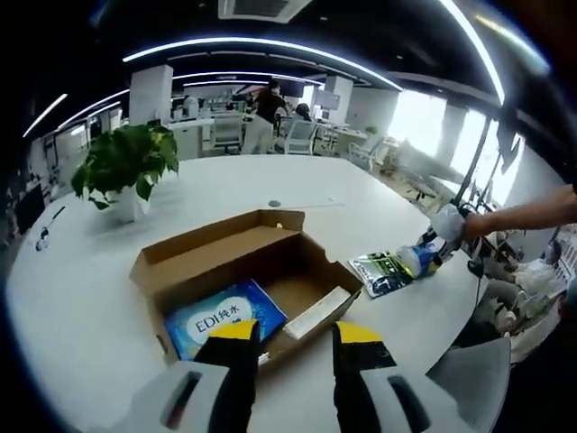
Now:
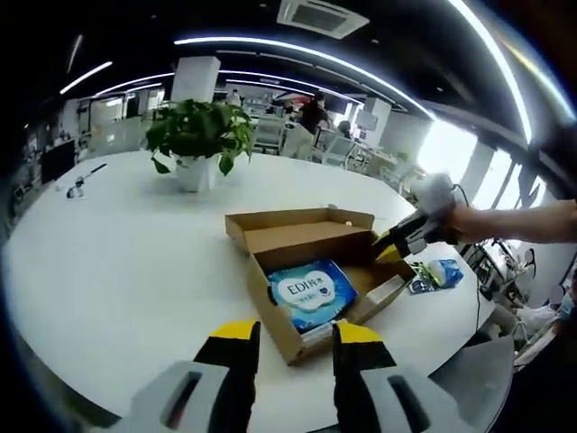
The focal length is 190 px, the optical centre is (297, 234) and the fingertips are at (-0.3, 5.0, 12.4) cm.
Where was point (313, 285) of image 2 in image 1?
[224, 317]
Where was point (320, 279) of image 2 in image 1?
[235, 307]
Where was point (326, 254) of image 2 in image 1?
[245, 274]
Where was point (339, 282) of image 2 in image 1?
[261, 307]
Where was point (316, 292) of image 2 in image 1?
[227, 326]
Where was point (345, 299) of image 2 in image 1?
[266, 329]
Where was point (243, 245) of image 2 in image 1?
[142, 287]
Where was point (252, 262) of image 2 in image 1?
[150, 305]
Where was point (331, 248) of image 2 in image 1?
[252, 264]
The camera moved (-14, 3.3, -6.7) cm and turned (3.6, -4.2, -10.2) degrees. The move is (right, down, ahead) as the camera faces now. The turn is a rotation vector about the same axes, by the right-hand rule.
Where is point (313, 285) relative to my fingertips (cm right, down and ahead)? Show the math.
Same point in image 1: (224, 317)
Lens distortion: too large to triangulate
Depth by eye: about 32.0 cm
Right of the camera: about 2.8 cm
Down from the camera: about 8.7 cm
Offset = (right, down, depth) - fingertips = (2.8, 8.7, 32.0) - (-0.3, 5.0, 12.4) = (3.1, 3.7, 19.6) cm
Would closing now pinch that exact spot? no
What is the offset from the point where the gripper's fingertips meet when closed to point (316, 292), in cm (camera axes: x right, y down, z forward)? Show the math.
Same point in image 1: (227, 326)
Lens distortion: too large to triangulate
Depth by eye: about 31.0 cm
Right of the camera: about 3.2 cm
Down from the camera: about 9.7 cm
Offset = (right, down, depth) - fingertips = (3.2, 9.7, 31.0) - (-0.3, 5.0, 12.4) = (3.5, 4.7, 18.6) cm
Would closing now pinch that exact spot? no
